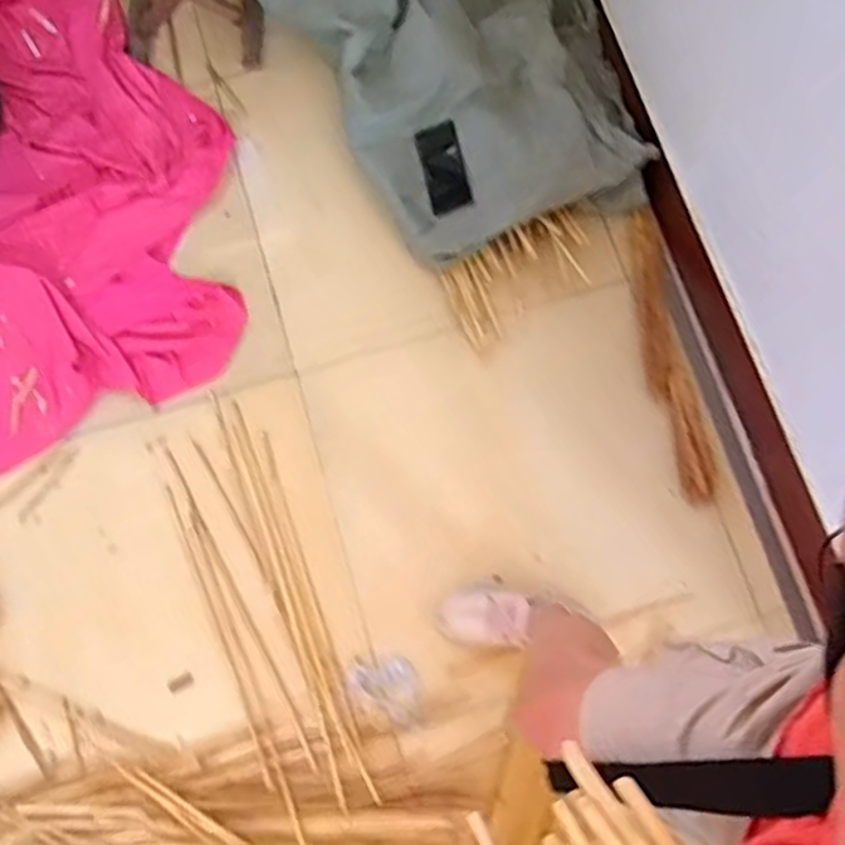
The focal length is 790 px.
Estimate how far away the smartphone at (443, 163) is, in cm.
139.4
